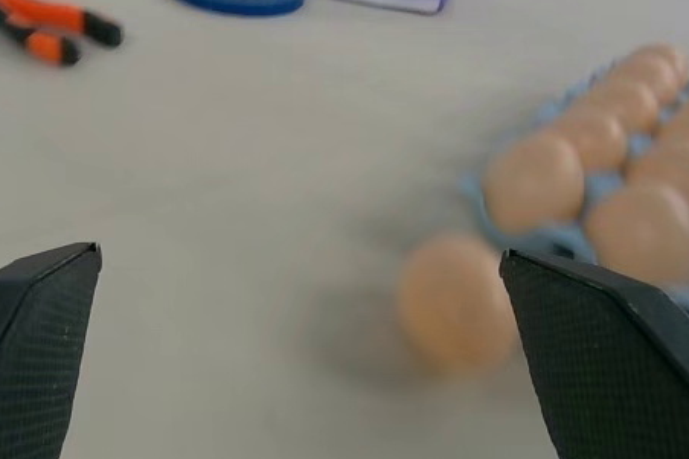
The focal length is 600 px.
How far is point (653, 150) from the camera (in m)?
0.24
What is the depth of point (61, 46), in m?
0.34
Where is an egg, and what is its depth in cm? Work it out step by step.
Pixel: (451, 298)
Edge pixels: (435, 238), (470, 371)
Span in the image = √((470 − 435)² + (371 − 238)²) = 138 px
Real span ≈ 4.3 cm
Depth = focal length × real span / span in the image = 600 × 4.3 / 138 = 18.7 cm
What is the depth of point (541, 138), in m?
0.24
